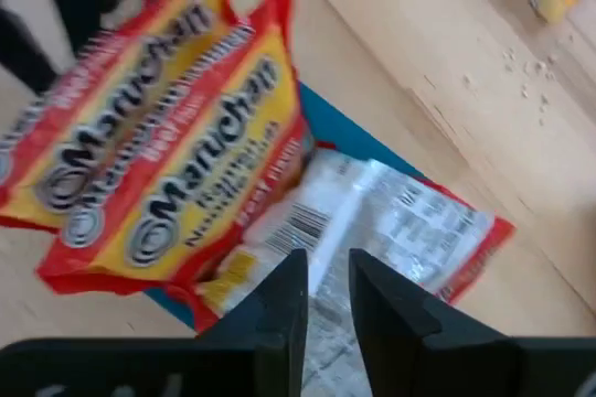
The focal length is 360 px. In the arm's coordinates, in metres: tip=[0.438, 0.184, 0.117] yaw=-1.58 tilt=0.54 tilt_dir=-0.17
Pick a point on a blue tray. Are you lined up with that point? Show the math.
Blue tray: pixel (333, 128)
Going straight down, the gripper lands at: (294, 261)
Offset right in the picture ≈ 0.026 m
Offset up in the picture ≈ 0.090 m
Picture right, in the arm's axes = (cos(yaw), sin(yaw)) = (cos(-1.58), sin(-1.58)) = (-0.009, -1.000)
Picture up, in the arm's axes = (-sin(yaw), cos(yaw)) = (1.000, -0.009)
Move = offset right × picture right + offset up × picture up = 0.026 × (-0.009, -1.000) + 0.090 × (1.000, -0.009) = (0.090, -0.027) m
New position = tip + move = (0.438, 0.184) + (0.090, -0.027) = (0.528, 0.157) m
Distance to move = √(0.090² + (-0.027)²) = 0.094 m
Lined up (within 0.02 m)? 0.094 ≥ 0.02, so no
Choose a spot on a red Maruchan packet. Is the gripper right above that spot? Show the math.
Red Maruchan packet: pixel (41, 163)
Going straight down, the gripper lands at: (294, 261)
Offset right in the picture ≈ -0.095 m
Offset up in the picture ≈ 0.031 m
Picture right, in the arm's axes = (cos(yaw), sin(yaw)) = (cos(-1.58), sin(-1.58)) = (-0.009, -1.000)
Picture up, in the arm's axes = (-sin(yaw), cos(yaw)) = (1.000, -0.009)
Move = offset right × picture right + offset up × picture up = -0.095 × (-0.009, -1.000) + 0.031 × (1.000, -0.009) = (0.032, 0.095) m
New position = tip + move = (0.438, 0.184) + (0.032, 0.095) = (0.470, 0.279) m
Distance to move = √(0.032² + 0.095²) = 0.100 m
Lined up (within 0.02 m)? 0.100 ≥ 0.02, so no
